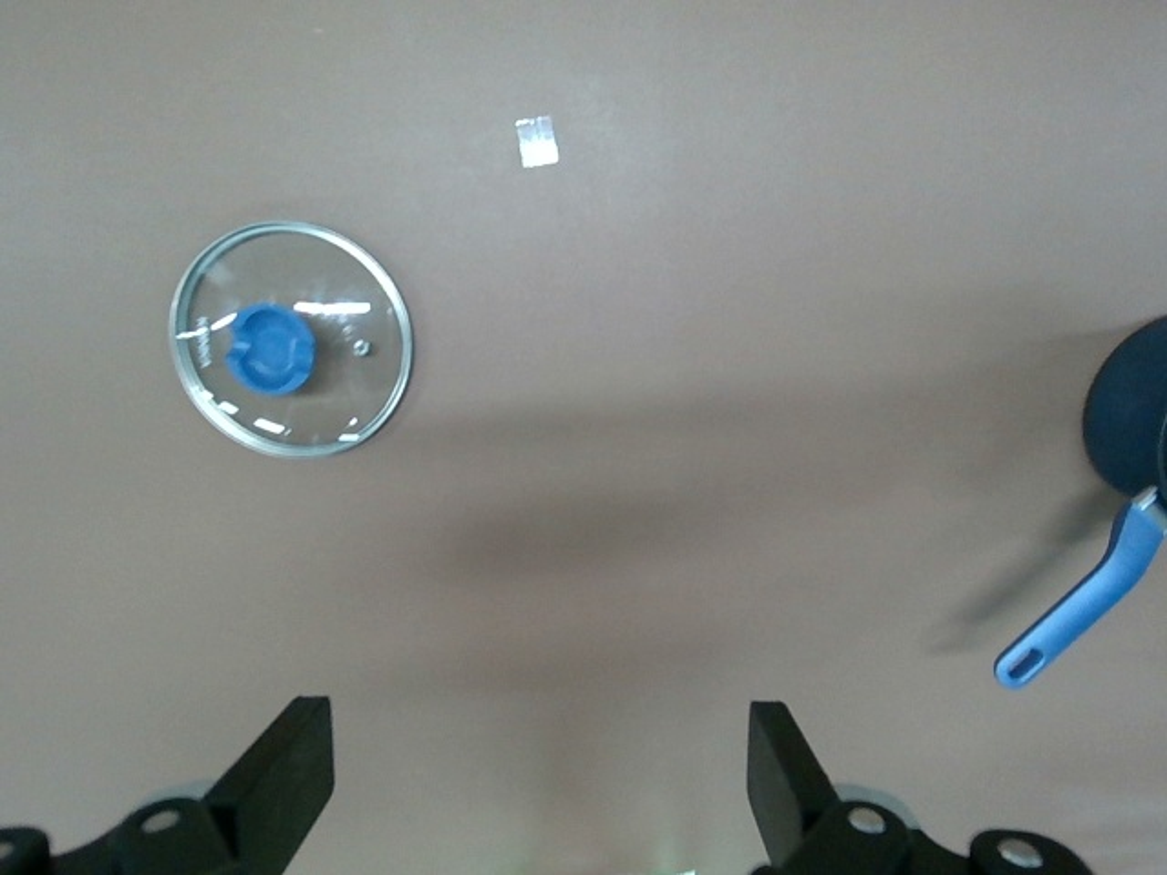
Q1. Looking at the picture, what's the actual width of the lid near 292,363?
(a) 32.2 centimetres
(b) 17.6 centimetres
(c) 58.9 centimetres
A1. b

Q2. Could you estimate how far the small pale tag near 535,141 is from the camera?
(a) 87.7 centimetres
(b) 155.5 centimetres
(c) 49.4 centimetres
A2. c

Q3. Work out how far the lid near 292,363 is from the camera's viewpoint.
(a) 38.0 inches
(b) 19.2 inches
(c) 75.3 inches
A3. b

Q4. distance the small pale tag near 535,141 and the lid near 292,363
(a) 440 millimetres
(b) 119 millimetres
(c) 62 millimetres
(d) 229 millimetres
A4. d

